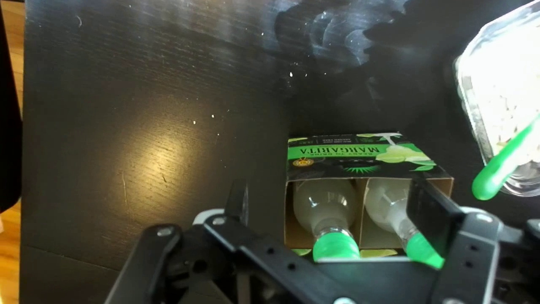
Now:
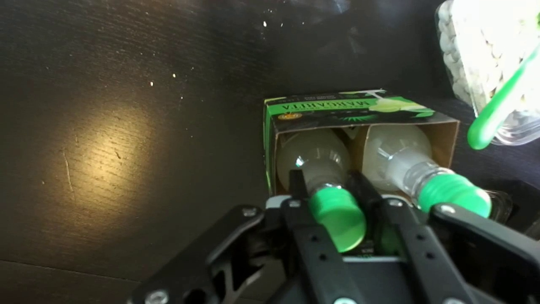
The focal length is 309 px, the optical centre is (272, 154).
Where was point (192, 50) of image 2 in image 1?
[228, 96]
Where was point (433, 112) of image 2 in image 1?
[433, 165]
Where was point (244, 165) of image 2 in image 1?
[270, 193]
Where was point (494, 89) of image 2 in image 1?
[508, 139]
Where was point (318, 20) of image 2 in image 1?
[339, 71]
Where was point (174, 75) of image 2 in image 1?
[212, 116]
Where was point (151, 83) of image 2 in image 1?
[194, 122]
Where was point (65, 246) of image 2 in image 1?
[119, 251]
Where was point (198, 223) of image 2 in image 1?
hidden
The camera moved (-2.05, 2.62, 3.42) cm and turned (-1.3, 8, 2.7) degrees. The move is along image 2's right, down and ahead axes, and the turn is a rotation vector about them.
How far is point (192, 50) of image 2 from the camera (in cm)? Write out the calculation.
Same point in image 1: (228, 96)
Lens distortion: small
Without the rotation = (228, 96) rotated by (1.3, -8, -2.7) degrees = (179, 90)
Parallax in y = 90 - 50 = 40 px
Pixels from centre = 90 - 154 = -64 px
Depth = (focal length * move down - pixels from centre * move ahead) / parallax = (309 * 2.62 - (-64) * 3.42) / 40 = (809.58 - (-218.88)) / 40 = 1028.46 / 40 = 25.7 cm
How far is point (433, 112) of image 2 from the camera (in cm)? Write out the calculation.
Same point in image 1: (433, 165)
Lens distortion: small
Without the rotation = (433, 165) rotated by (1.3, -8, -2.7) degrees = (382, 151)
Parallax in x = 382 - 433 = -51 px
Pixels from centre = 382 - 272 = 110 px
Depth = (focal length * move right - pixels from centre * move ahead) / parallax = (309 * (-2.05) - 110 * 3.42) / (-51) = (-633.45 - 376.2) / (-51) = -1009.65 / (-51) = 19.8 cm
